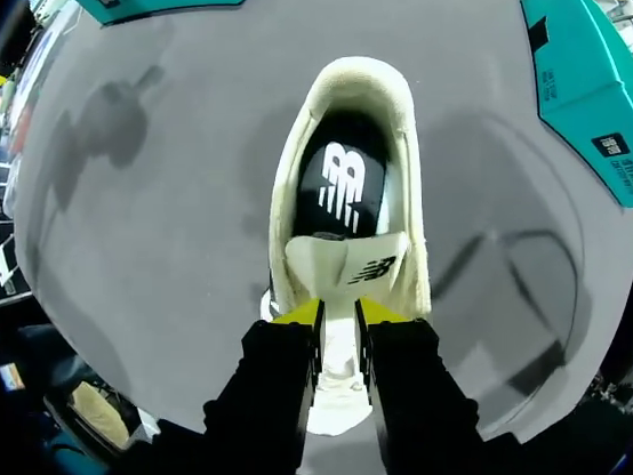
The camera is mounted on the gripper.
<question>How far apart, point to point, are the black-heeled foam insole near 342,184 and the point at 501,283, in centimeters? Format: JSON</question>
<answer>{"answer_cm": 20.5}</answer>
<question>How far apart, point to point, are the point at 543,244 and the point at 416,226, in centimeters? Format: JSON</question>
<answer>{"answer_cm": 23.9}</answer>
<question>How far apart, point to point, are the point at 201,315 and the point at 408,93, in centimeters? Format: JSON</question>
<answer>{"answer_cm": 25.1}</answer>
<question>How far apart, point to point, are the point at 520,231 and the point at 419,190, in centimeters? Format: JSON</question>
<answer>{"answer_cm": 18.8}</answer>
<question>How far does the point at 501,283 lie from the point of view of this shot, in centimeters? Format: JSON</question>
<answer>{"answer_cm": 20.2}</answer>
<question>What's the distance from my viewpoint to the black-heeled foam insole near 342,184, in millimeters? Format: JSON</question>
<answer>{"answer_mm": 159}</answer>
